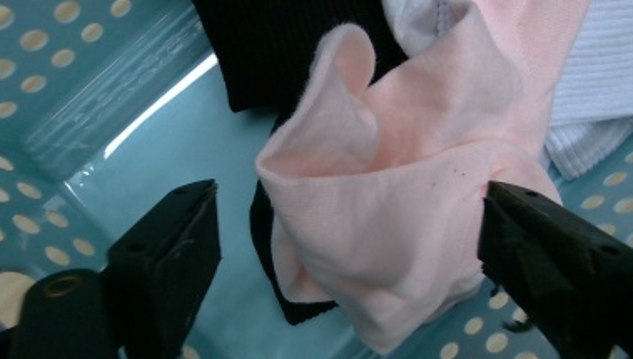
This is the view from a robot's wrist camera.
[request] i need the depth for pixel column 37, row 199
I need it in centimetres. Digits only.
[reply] 14.0
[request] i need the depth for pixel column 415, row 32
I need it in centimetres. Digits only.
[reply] 14.6
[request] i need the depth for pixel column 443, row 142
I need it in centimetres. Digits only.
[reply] 13.2
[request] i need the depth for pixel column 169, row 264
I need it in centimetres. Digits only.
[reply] 6.9
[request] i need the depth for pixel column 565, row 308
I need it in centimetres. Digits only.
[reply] 6.6
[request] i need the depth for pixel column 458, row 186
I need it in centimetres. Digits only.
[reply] 13.1
